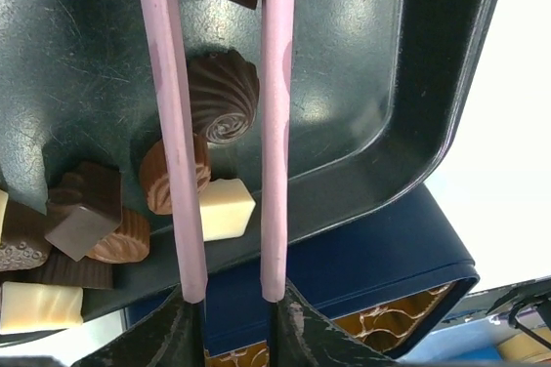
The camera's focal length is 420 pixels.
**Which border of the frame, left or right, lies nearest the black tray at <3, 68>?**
left

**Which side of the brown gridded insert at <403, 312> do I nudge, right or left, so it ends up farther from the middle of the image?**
left

